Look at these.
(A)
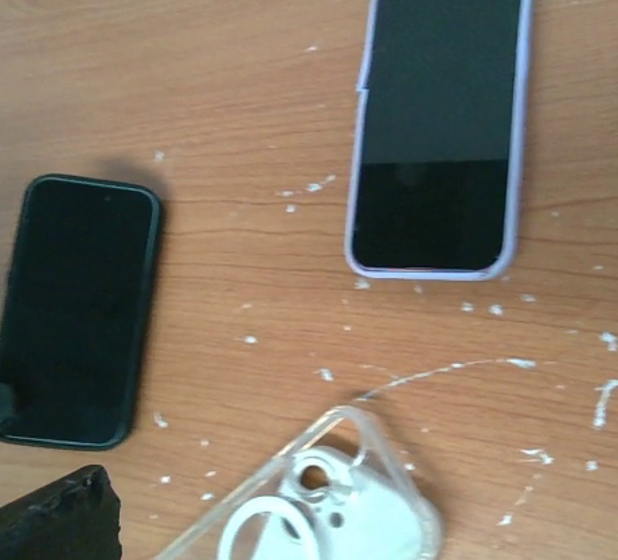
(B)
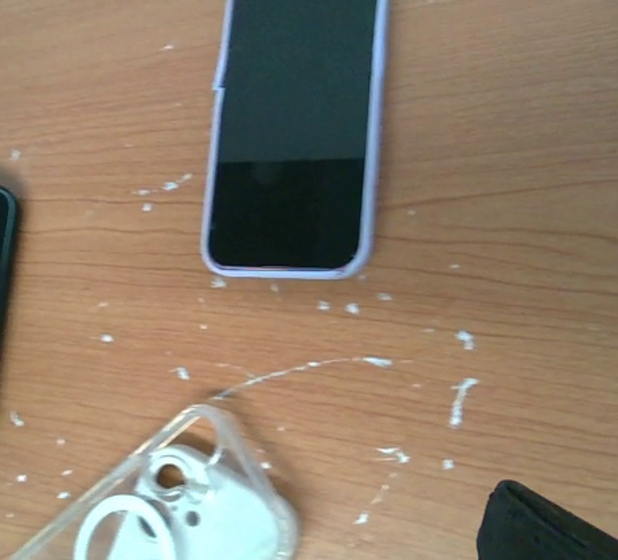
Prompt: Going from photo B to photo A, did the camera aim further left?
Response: Yes

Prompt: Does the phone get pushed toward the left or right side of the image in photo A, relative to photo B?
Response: Right

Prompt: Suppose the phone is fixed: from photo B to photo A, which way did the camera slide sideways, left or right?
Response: Left

